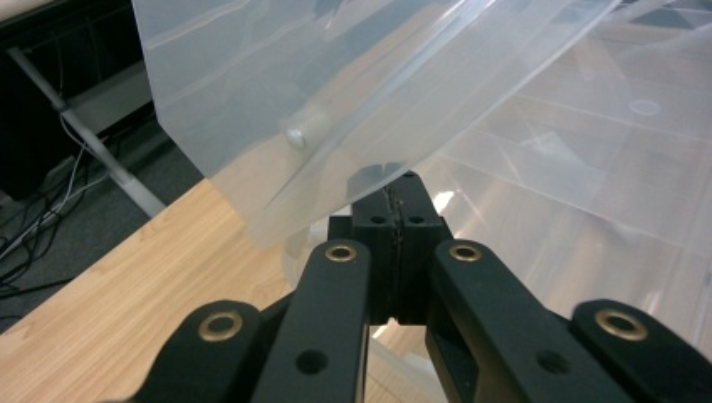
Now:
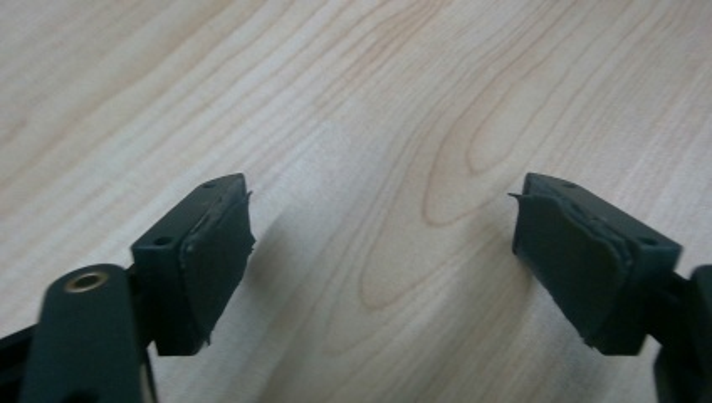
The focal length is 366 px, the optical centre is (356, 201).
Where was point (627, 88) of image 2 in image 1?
out of view
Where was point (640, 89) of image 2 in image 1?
out of view
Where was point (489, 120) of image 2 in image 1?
out of view
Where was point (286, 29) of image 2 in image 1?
out of view
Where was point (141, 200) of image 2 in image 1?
out of view
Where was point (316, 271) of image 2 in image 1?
out of view
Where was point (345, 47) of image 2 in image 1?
out of view
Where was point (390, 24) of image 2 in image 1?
out of view
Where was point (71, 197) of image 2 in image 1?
out of view
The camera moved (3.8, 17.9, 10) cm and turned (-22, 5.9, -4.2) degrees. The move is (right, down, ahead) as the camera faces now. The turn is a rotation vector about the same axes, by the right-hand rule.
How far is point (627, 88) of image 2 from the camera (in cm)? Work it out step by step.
Same point in image 1: out of view, so can't triangulate
Depth ≈ 12.0 cm
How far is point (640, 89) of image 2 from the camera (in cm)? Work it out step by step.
Same point in image 1: out of view, so can't triangulate
Depth ≈ 11.9 cm
